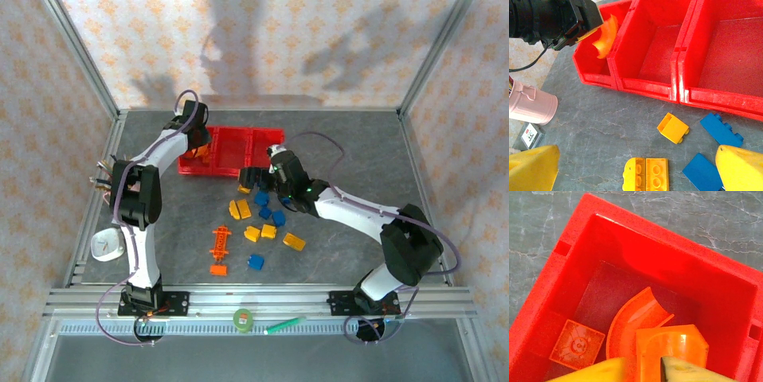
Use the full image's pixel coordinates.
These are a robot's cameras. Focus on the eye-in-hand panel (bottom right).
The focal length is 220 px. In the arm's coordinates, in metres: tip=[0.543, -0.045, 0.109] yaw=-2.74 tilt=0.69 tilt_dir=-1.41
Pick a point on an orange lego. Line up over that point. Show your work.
Orange lego: at (674, 345)
Spot straight below the gripper: (630, 360)
Error right in the picture ≈ 0.024 m
Error up in the picture ≈ 0.008 m
Picture right, in the arm's axes = (cos(yaw), sin(yaw)) = (cos(-2.74), sin(-2.74)) = (-0.920, -0.391)
Picture up, in the arm's axes = (-sin(yaw), cos(yaw)) = (0.391, -0.920)
Move = error right × picture right + error up × picture up = 0.024 × (-0.920, -0.391) + 0.008 × (0.391, -0.920) = (-0.019, -0.017) m
Goal = tip + move = (0.543, -0.045) + (-0.019, -0.017) = (0.524, -0.062) m
Length of the move = √((-0.019)² + (-0.017)²) = 0.025 m
Lined up to begin with (within 0.02 m)? 0.025 ≥ 0.02, so no
